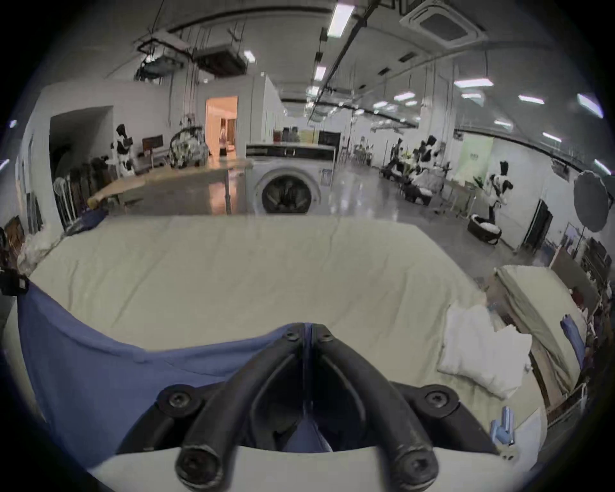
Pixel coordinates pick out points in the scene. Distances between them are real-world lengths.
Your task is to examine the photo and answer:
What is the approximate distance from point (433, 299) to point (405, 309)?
10.8 centimetres

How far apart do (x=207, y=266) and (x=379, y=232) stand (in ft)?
2.049

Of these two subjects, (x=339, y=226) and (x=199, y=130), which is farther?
(x=199, y=130)

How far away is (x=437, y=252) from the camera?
2.001 ft

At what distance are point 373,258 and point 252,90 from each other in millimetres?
6546

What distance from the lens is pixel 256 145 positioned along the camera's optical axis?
3.348 ft

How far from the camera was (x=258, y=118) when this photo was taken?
480.0cm

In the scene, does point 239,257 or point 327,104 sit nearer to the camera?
point 239,257

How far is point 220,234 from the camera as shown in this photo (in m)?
0.580

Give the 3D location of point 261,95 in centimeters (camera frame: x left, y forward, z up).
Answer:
(146.4, 440.9, 479.1)

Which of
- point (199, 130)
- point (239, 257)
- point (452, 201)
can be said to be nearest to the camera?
point (239, 257)

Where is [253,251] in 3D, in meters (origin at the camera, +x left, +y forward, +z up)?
(0.159, 0.519, -0.015)

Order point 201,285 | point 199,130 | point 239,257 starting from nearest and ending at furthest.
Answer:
1. point 201,285
2. point 239,257
3. point 199,130

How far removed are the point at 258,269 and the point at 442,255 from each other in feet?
2.210

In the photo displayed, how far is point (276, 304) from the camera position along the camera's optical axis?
14.52 inches

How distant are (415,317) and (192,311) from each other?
0.494 metres

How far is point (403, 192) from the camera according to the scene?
140.91 inches

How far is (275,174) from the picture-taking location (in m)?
1.129

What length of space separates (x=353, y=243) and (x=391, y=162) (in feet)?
21.359

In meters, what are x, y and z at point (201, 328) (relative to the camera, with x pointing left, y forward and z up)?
(0.206, 0.292, -0.161)

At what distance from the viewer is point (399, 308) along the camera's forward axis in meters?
0.378

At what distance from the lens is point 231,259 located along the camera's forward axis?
47.6cm

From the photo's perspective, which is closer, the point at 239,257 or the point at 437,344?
the point at 437,344
